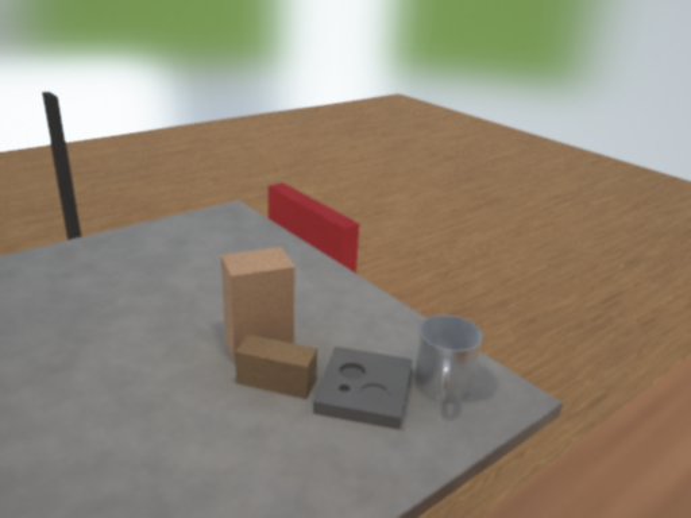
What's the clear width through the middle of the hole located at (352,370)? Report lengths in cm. 4
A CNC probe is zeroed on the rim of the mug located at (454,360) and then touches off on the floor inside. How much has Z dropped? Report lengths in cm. 10
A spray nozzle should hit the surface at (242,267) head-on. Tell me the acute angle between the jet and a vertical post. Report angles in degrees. 2
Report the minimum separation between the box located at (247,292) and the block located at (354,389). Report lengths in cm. 7
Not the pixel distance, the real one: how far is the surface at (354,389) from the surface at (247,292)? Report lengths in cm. 22
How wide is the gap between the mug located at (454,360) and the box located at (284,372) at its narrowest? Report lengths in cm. 15
